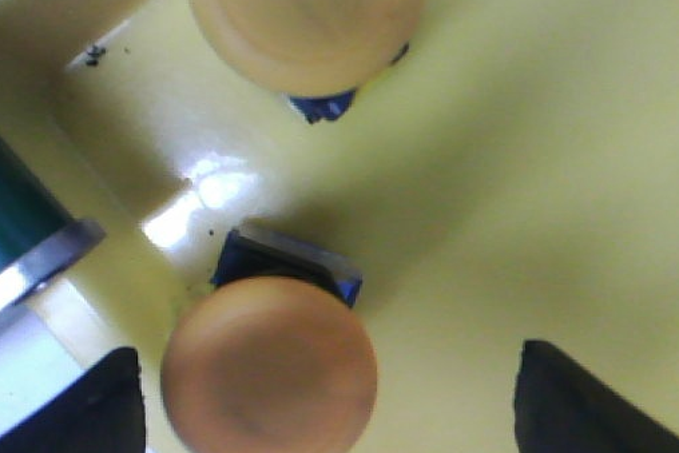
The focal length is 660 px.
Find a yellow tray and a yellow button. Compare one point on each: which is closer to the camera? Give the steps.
Yellow tray: pixel (603, 151), depth ≈ 19.0 cm
Yellow button: pixel (267, 376), depth ≈ 11.6 cm
Comparison: 11.6 < 19.0
Closer to the camera: yellow button
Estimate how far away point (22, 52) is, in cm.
15.8
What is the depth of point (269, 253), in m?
0.153
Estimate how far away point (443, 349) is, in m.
0.194
